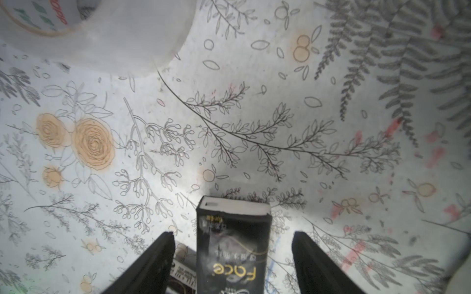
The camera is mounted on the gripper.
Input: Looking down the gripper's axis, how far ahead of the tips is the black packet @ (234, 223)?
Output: Around 6 millimeters forward.
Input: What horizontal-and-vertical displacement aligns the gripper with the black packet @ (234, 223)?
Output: Go 0 millimeters to the right and 6 millimeters up.
